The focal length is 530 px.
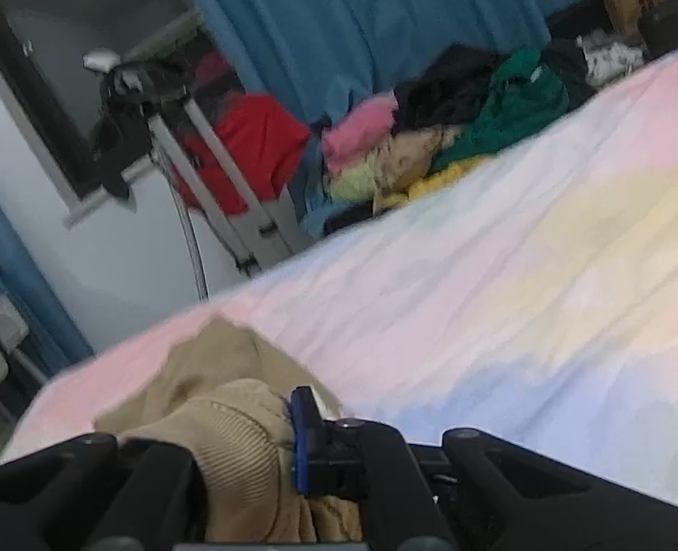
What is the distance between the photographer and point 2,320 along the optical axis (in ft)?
5.017

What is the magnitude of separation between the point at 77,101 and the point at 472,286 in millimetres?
1751

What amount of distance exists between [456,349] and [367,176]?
38.25 inches

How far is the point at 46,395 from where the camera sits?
65.6 centimetres

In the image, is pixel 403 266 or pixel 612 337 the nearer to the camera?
pixel 612 337

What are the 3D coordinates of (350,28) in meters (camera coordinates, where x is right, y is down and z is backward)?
(0.050, -0.734, -1.447)

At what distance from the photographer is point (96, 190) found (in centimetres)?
169.0

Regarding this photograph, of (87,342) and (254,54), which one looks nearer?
(254,54)

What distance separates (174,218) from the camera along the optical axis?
1699 millimetres

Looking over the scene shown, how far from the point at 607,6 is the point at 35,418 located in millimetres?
1808

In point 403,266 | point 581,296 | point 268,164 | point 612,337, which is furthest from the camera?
point 268,164

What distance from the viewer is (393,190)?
119.4 cm

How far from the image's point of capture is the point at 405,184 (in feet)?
3.874

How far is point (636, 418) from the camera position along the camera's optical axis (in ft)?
0.793

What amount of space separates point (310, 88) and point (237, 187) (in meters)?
0.413

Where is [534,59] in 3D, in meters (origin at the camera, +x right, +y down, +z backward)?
(0.488, -0.517, -1.145)

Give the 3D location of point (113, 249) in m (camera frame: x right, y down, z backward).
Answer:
(-0.788, -0.091, -1.732)

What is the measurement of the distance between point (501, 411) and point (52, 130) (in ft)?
6.209

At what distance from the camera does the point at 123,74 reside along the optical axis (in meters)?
0.999

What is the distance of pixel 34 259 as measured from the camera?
1.728 m

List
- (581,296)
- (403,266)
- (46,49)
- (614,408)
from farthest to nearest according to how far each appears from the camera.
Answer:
(46,49) > (403,266) > (581,296) > (614,408)

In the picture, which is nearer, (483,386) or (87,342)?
(483,386)

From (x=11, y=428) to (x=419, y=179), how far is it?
1466mm
